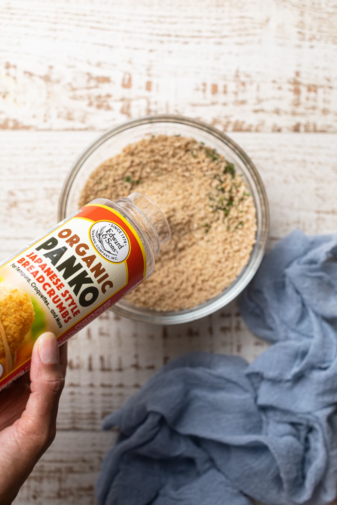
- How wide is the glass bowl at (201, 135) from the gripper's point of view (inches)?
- 7.3 in
